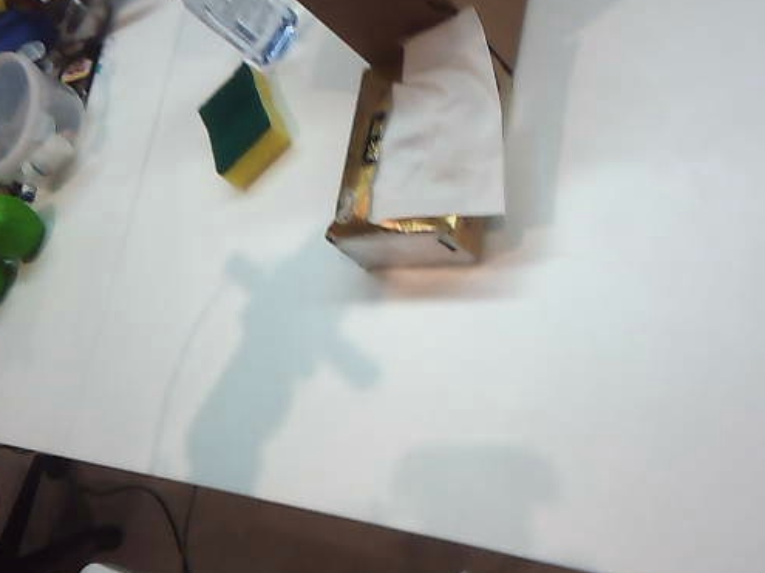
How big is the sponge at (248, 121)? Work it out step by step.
Actual size ≈ 7.5 cm
Edges: (213, 155), (271, 100)
Size in pixels = √((271 − 213)² + (155 − 100)²) = 80 px
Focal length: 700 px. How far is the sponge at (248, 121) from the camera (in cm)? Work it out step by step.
Depth = focal length × actual size ÷ size in pixels = 700 × 7.5 ÷ 80 = 65.6 cm
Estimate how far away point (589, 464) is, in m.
0.384
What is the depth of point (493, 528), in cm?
40.7
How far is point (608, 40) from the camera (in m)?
0.455
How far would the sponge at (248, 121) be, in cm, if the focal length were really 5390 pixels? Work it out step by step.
Depth = focal length × actual size ÷ size in pixels = 5390 × 7.5 ÷ 80 = 505.3 cm
